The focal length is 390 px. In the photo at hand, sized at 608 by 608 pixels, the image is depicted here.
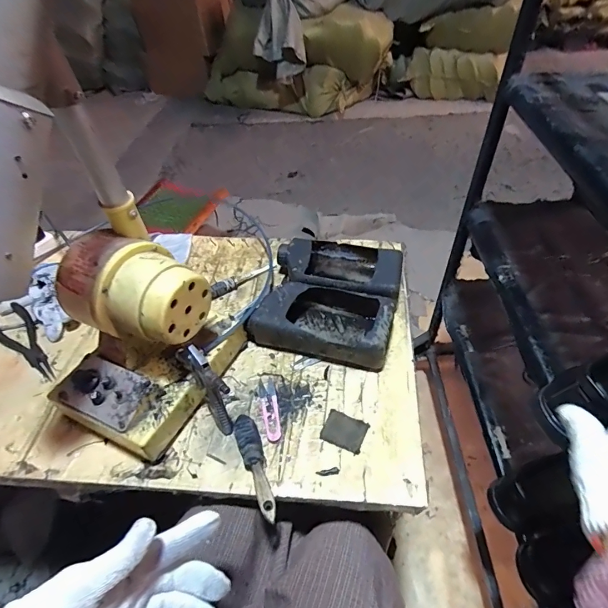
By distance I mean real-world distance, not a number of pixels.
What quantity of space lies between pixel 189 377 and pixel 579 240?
26.51 inches

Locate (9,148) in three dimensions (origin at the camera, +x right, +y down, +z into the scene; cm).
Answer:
(-22.7, -12.0, 31.4)

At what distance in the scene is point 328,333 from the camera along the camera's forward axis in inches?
25.02

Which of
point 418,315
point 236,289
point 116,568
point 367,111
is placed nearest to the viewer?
point 116,568

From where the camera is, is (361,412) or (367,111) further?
(367,111)

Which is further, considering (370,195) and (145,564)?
(370,195)

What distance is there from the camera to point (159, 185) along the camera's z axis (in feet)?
4.895

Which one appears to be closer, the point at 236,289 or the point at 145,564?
the point at 145,564

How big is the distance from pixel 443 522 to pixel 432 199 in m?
1.656

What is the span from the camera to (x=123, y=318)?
46.2cm

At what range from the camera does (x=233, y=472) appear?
1.636 feet

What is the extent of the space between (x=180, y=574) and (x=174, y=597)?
17mm

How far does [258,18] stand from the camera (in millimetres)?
2224

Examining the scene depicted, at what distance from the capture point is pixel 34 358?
649mm

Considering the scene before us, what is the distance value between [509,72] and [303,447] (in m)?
0.610

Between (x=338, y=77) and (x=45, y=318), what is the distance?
2.304 metres

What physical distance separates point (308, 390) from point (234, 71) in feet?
8.489

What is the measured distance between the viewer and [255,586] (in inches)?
18.80

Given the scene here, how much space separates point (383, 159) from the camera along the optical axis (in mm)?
2027

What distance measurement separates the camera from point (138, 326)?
17.96 inches

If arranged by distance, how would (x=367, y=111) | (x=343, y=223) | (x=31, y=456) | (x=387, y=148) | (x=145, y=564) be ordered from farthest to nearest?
(x=367, y=111) → (x=387, y=148) → (x=343, y=223) → (x=31, y=456) → (x=145, y=564)

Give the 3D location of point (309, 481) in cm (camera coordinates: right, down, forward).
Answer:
(0.8, 21.8, 47.8)

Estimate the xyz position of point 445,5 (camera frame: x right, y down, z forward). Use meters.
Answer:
(0.795, -1.673, 2.119)
